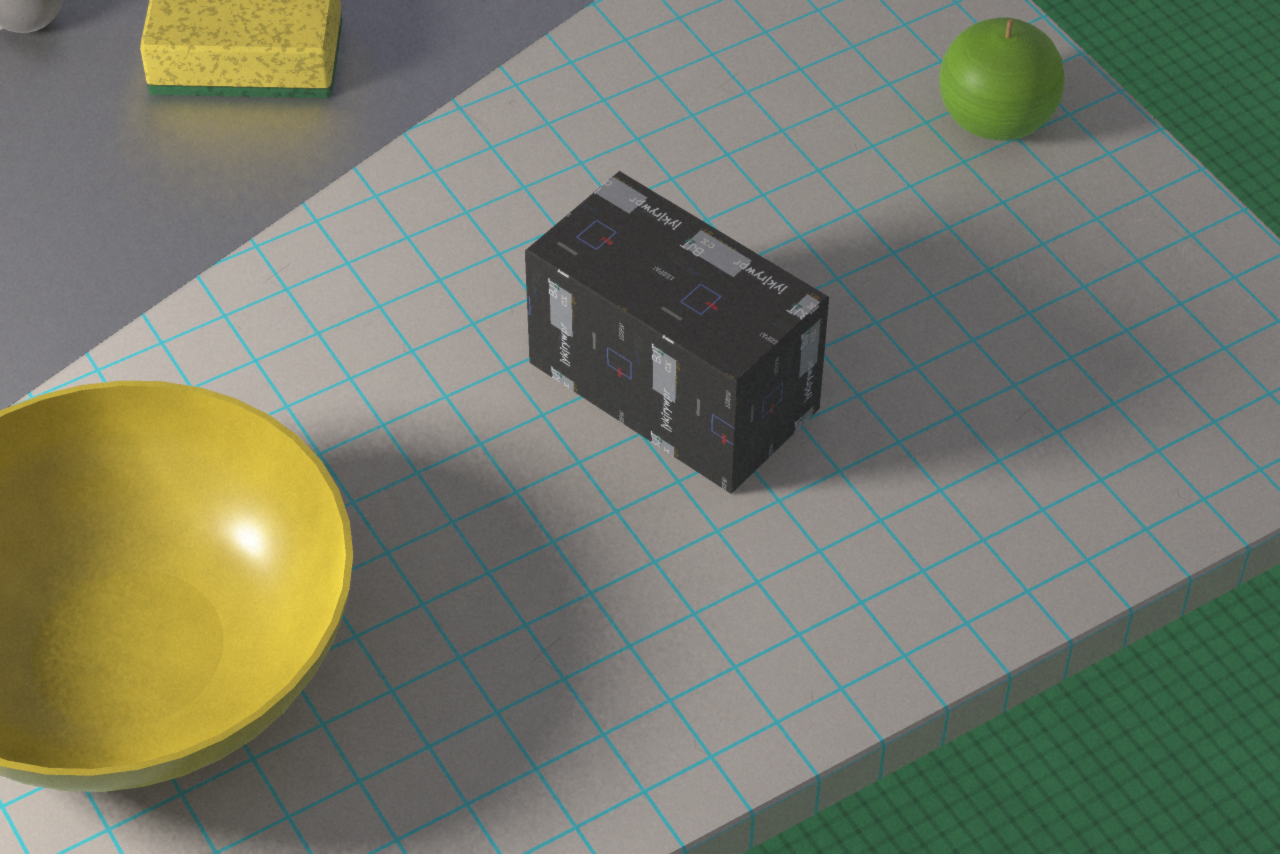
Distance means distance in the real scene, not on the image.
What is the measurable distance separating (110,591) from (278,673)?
9.3 cm

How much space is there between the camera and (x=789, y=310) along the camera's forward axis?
1168mm

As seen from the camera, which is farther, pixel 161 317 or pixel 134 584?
pixel 161 317

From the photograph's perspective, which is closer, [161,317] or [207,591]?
[207,591]

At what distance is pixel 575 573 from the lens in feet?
3.854

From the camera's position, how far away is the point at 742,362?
1150mm

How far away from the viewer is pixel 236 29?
1.344m

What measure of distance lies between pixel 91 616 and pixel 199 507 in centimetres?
6.6

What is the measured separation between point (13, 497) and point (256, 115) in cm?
27.5

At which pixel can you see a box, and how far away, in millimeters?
(675, 330), 1161 millimeters

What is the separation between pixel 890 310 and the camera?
4.174ft

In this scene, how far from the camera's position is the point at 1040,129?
4.427 feet

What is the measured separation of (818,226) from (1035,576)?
22.5 centimetres

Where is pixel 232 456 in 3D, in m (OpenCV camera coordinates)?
(-0.176, 0.013, 1.169)

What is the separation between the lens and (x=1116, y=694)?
214.1 cm

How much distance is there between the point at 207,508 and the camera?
1175 millimetres

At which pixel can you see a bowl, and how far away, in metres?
(157, 581), 1.166 metres

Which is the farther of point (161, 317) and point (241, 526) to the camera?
point (161, 317)

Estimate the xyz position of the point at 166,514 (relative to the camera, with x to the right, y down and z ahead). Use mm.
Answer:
(-206, 38, 1178)
